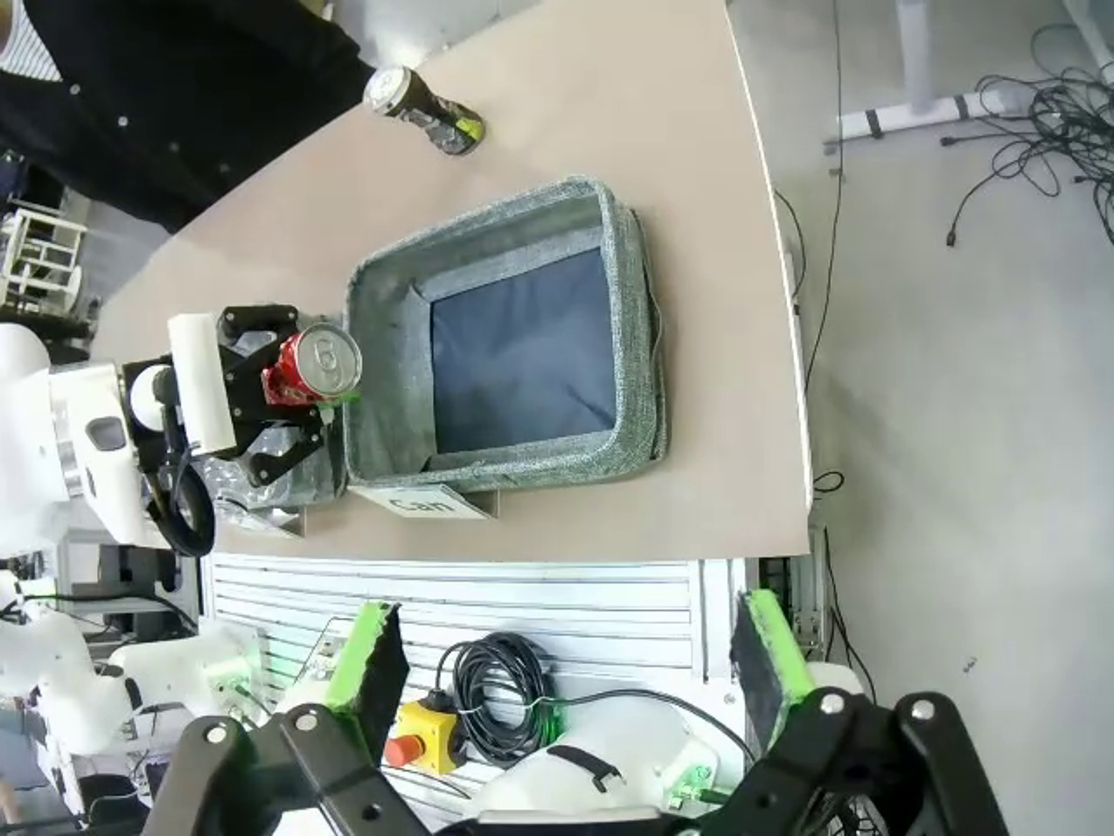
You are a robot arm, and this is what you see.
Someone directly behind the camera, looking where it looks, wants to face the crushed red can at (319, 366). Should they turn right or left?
left
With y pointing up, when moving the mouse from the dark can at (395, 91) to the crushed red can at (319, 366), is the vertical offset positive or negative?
negative
